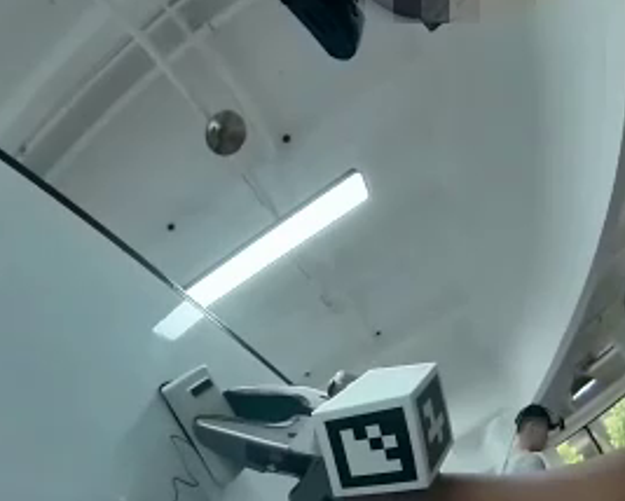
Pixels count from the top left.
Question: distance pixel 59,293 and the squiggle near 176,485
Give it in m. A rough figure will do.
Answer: 0.2 m

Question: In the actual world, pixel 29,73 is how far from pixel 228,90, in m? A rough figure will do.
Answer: 1.1 m

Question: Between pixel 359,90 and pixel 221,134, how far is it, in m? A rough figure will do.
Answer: 1.6 m

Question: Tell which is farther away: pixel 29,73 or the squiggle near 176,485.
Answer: Pixel 29,73

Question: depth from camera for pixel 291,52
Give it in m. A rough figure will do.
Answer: 2.3 m

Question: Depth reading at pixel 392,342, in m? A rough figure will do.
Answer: 5.1 m

